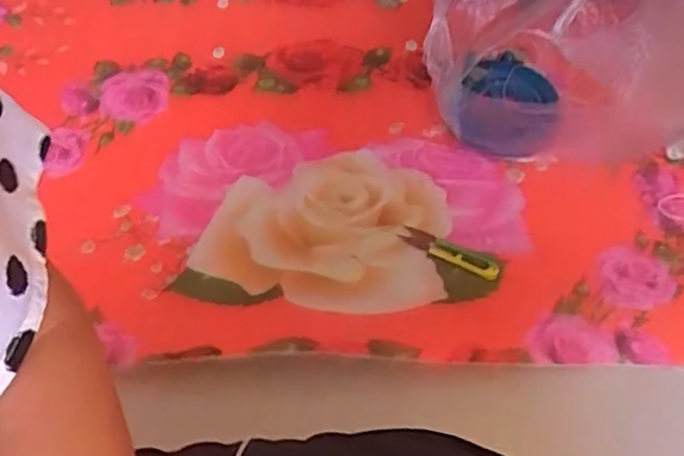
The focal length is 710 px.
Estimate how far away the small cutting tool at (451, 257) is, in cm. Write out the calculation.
Edges: (400, 234), (500, 276)
True size parallel to the image plane ≈ 13.0 cm
Size in pixels = √((500 − 400)² + (276 − 234)²) = 108 px
Distance = focal length × true size ÷ size in pixels = 710 × 13.0 ÷ 108 = 85.5 cm
